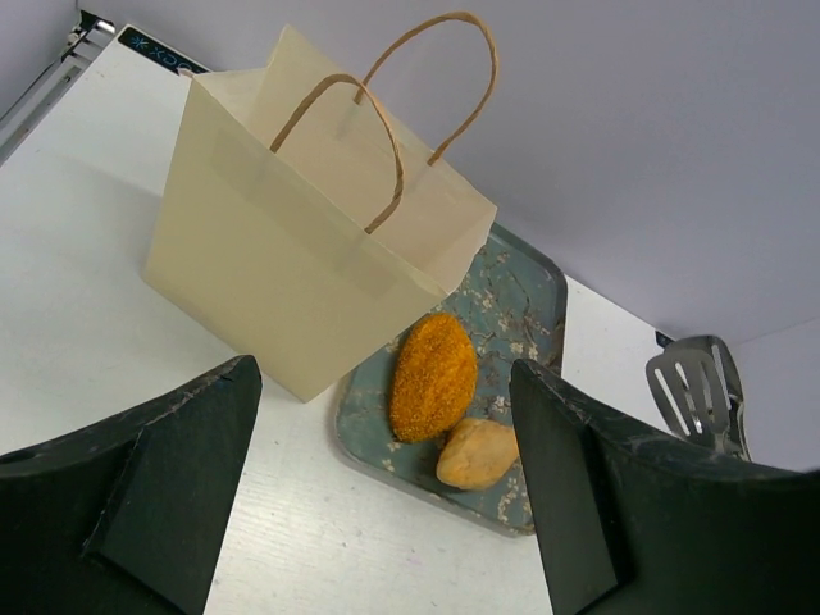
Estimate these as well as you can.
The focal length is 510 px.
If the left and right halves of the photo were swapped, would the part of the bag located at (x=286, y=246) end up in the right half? yes
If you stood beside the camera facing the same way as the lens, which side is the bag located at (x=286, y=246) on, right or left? left
